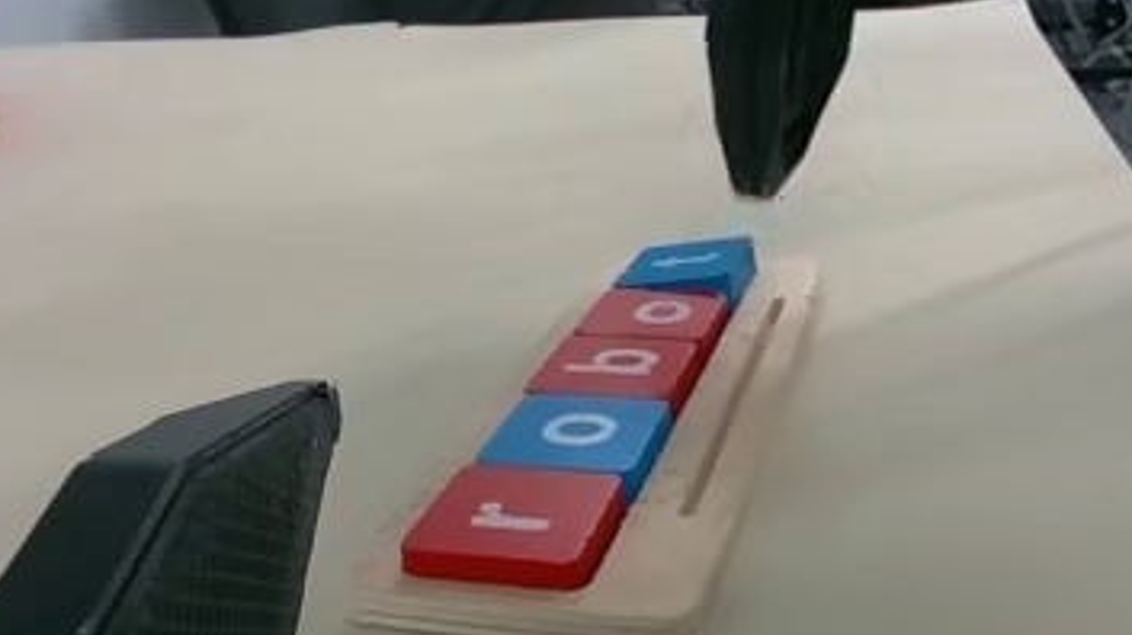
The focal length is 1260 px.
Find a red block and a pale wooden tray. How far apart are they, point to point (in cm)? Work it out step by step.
Red block: pixel (524, 527), depth ~ 19.7 cm
Pale wooden tray: pixel (646, 604), depth ~ 18.7 cm
Gap across the image ~ 2.2 cm
Depth gap = 19.7 - 18.7 = 1.0 cm
Distance = sqrt(gap across the image**2 + depth gap**2) = sqrt(2.2**2 + 1.0**2) = 2.4 cm
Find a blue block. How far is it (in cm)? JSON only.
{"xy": [617, 437], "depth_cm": 22.2}
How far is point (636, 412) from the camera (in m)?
0.23
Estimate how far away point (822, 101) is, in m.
0.29
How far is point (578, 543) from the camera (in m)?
0.19
